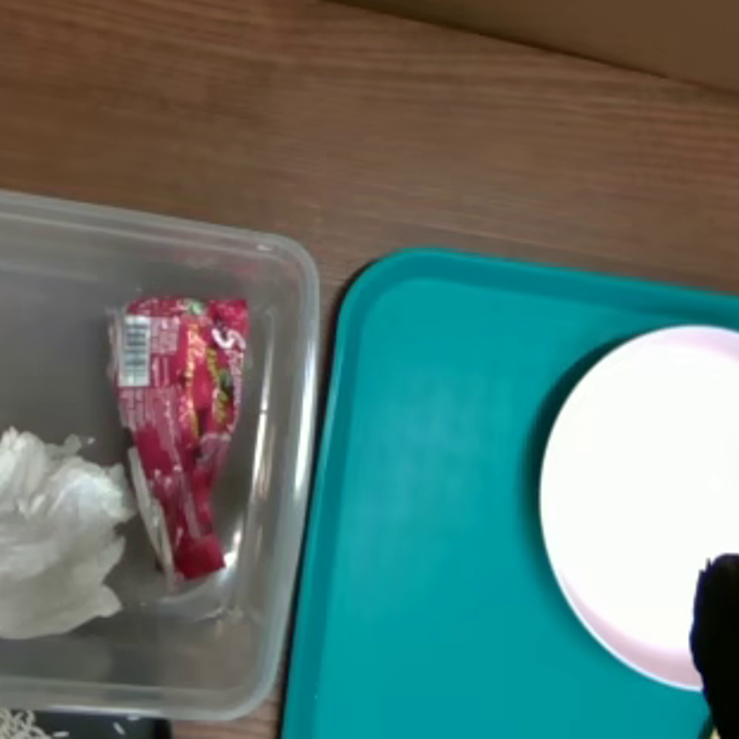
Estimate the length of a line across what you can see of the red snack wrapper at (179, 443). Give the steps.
Physical size ≈ 13.0 cm
Endpoints: (179, 299), (179, 580)
Size in the image = 580 - 299 = 281 px
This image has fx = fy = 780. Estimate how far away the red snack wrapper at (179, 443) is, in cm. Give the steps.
Depth = focal length × physical size / size in the image = 780 × 13.0 / 281 = 36.1 cm
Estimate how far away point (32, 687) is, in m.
0.292
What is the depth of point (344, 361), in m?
0.412
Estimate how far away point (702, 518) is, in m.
0.425
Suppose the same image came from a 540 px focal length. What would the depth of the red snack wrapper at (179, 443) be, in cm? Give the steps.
Depth = focal length × physical size / size in the image = 540 × 13.0 / 281 = 25.0 cm
